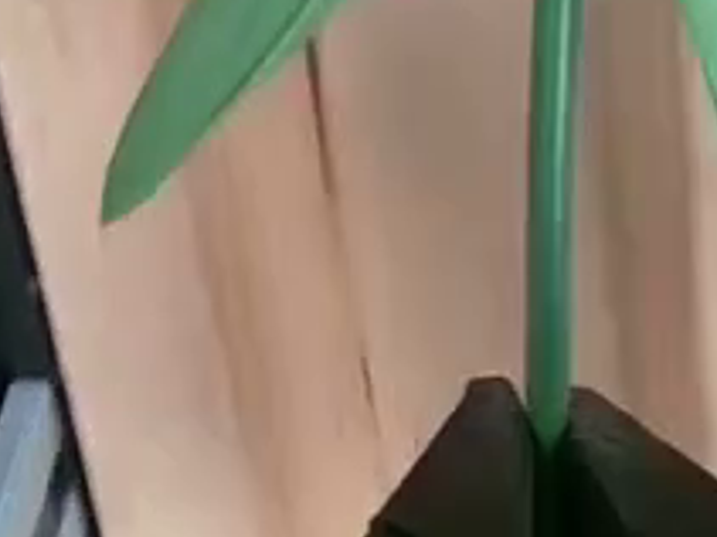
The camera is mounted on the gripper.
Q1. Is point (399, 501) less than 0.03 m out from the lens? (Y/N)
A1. N

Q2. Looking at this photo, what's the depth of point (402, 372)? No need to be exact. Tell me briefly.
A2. Around 0.15 m.

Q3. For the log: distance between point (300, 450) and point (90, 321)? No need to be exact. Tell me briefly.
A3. Roughly 0.04 m in a straight line.

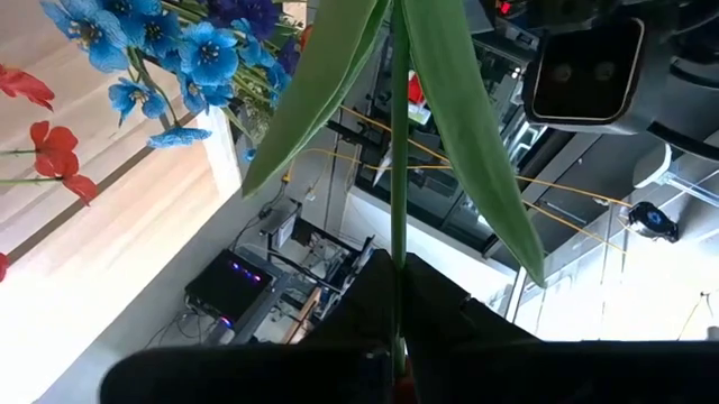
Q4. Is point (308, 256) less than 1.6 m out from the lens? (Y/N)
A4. N

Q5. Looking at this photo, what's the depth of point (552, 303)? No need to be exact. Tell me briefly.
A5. Around 3.97 m.

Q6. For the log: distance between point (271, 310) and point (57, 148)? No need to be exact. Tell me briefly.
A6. Roughly 3.12 m in a straight line.

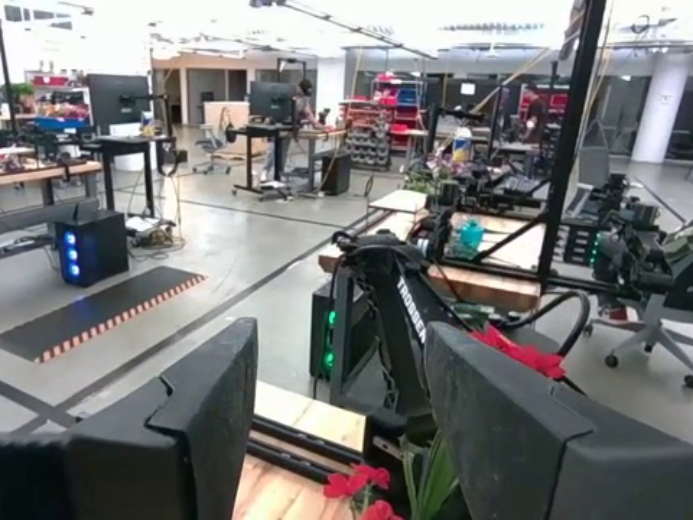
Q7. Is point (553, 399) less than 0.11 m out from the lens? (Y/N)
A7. Y

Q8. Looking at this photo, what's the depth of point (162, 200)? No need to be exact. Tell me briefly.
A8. Around 5.18 m.

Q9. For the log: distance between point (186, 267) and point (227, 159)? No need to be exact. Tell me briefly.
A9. Roughly 2.69 m in a straight line.

